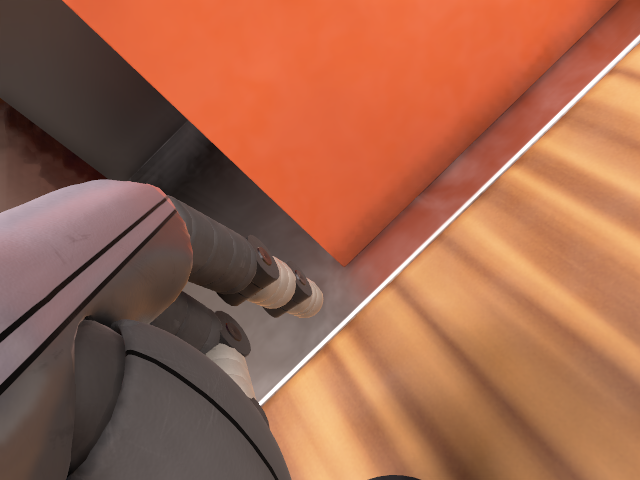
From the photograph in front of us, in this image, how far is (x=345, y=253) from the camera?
1.729ft

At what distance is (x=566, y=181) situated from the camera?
0.312 m

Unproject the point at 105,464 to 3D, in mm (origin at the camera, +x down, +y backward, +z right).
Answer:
(27, -69, -26)

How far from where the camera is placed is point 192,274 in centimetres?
14.2

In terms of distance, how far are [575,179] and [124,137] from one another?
74.1 cm

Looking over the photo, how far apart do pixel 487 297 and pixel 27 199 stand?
1.539 ft

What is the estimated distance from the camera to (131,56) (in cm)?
36.0

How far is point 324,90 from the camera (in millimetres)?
433

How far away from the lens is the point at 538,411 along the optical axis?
0.837 ft

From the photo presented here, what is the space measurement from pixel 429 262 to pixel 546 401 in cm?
10.7

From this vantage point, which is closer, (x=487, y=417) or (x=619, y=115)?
(x=487, y=417)

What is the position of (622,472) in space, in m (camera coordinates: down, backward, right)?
(0.093, -0.225, 0.121)

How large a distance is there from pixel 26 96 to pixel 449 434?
2.524 ft

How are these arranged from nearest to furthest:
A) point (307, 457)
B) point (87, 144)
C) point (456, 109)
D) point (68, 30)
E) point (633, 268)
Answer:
point (633, 268)
point (307, 457)
point (456, 109)
point (68, 30)
point (87, 144)

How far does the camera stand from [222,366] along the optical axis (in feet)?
0.496

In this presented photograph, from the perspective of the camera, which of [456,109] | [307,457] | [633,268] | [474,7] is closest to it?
[633,268]

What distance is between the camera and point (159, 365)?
7.6 cm

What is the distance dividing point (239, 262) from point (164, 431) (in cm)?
8.2

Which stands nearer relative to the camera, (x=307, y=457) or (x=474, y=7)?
(x=307, y=457)

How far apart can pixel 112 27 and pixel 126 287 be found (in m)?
0.309

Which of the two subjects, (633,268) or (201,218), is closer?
(201,218)

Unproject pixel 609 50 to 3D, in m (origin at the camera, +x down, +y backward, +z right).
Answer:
(-0.168, -0.498, 0.256)

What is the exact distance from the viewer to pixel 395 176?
50.7cm
